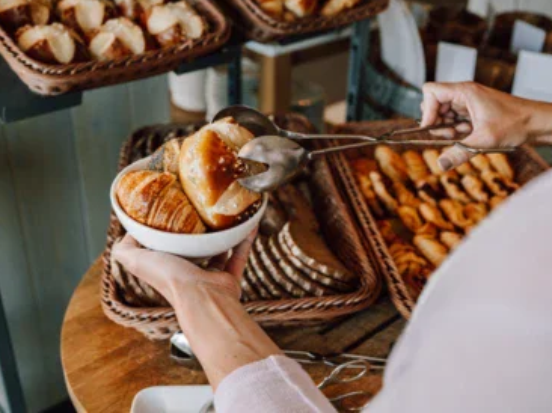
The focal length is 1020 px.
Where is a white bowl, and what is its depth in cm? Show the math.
Location: (181, 240)
Edges: (113, 210), (239, 243)
Span in the image = sqrt((239 - 113)^2 + (243 - 210)^2) = 130 px
Real span: about 11.6 cm
Distance = focal length * real span / span in the image = 1020 * 11.6 / 130 = 91.0 cm
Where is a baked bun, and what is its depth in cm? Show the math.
Location: (217, 174)
Edges: (211, 124), (223, 228)
Span in the image = sqrt((223 - 211)^2 + (228 - 124)^2) = 105 px
Real span: about 9.4 cm
Distance = focal length * real span / span in the image = 1020 * 9.4 / 105 = 91.3 cm
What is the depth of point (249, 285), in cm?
110.9
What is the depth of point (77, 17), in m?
1.146
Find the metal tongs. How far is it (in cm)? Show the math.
Location: (299, 157)
Edges: (242, 148), (513, 148)
Span in the image = 513 - 242 = 271 px
Real span: about 25.5 cm
Distance = focal length * real span / span in the image = 1020 * 25.5 / 271 = 96.0 cm
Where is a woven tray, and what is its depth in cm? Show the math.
Location: (264, 308)
Edges: (107, 247), (373, 260)
Span in the image = sqrt((373 - 107)^2 + (260 - 247)^2) = 266 px
Real span: about 29.2 cm
Distance = focal length * real span / span in the image = 1020 * 29.2 / 266 = 112.0 cm
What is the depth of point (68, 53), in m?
1.079
